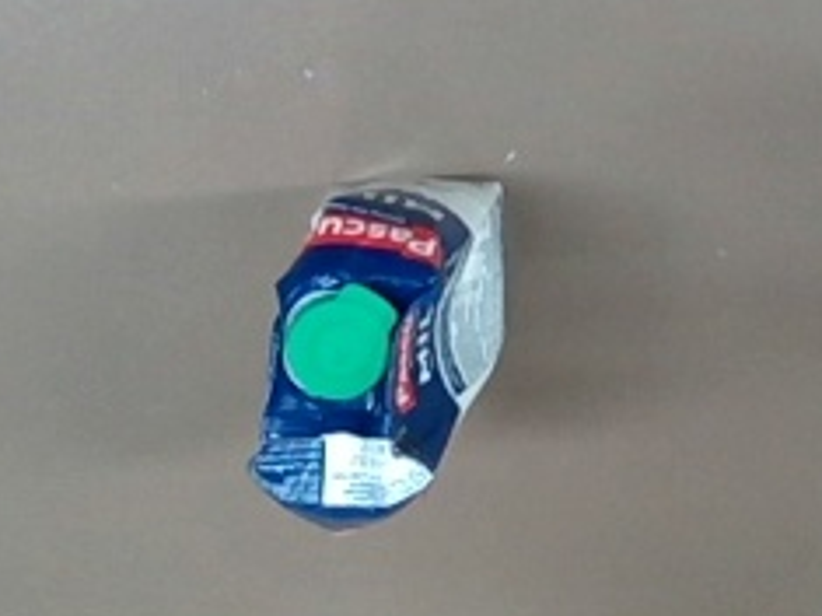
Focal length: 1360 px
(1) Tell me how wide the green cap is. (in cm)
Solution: 3.2 centimeters
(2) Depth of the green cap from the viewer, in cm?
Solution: 41.1 centimeters
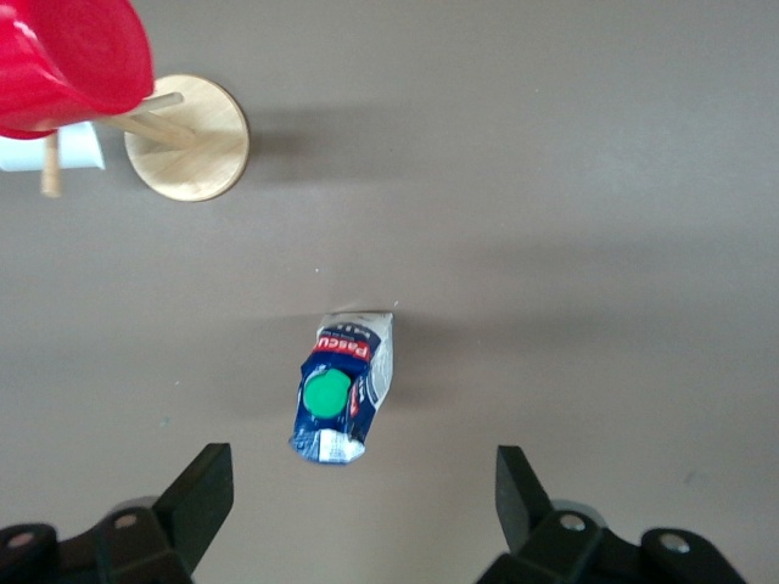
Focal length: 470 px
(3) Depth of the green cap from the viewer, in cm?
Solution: 34.0 centimeters
